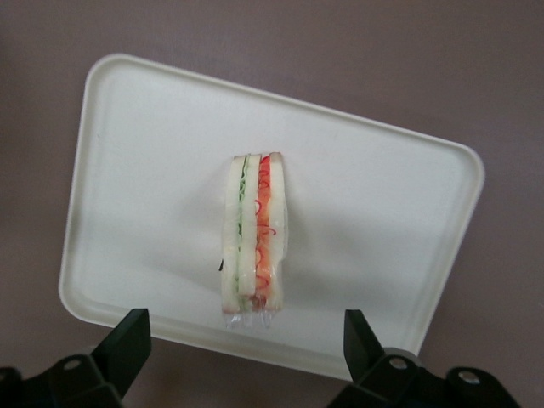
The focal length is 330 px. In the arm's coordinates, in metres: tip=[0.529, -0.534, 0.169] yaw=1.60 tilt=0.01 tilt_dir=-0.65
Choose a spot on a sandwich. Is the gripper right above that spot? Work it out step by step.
Sandwich: at (256, 234)
Spot straight below the gripper: (257, 261)
Gap right in the picture ≈ -0.002 m
Gap up in the picture ≈ 0.016 m
Picture right, in the arm's axes = (cos(yaw), sin(yaw)) = (cos(1.60), sin(1.60)) = (-0.029, 1.000)
Picture up, in the arm's axes = (-sin(yaw), cos(yaw)) = (-1.000, -0.029)
Move = gap right × picture right + gap up × picture up = -0.002 × (-0.029, 1.000) + 0.016 × (-1.000, -0.029) = (-0.016, -0.002) m
Goal = tip + move = (0.529, -0.534) + (-0.016, -0.002) = (0.513, -0.536) m
Length of the move = √((-0.016)² + (-0.002)²) = 0.016 m
Lined up (within 0.02 m)? 0.016 < 0.02, so yes
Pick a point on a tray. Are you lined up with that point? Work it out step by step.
Tray: at (154, 170)
Spot straight below the gripper: (257, 261)
Gap right in the picture ≈ -0.103 m
Gap up in the picture ≈ 0.062 m
Picture right, in the arm's axes = (cos(yaw), sin(yaw)) = (cos(1.60), sin(1.60)) = (-0.029, 1.000)
Picture up, in the arm's axes = (-sin(yaw), cos(yaw)) = (-1.000, -0.029)
Move = gap right × picture right + gap up × picture up = -0.103 × (-0.029, 1.000) + 0.062 × (-1.000, -0.029) = (-0.059, -0.105) m
Goal = tip + move = (0.529, -0.534) + (-0.059, -0.105) = (0.470, -0.639) m
Length of the move = √((-0.059)² + (-0.105)²) = 0.120 m
Lined up (within 0.02 m)? 0.120 ≥ 0.02, so no
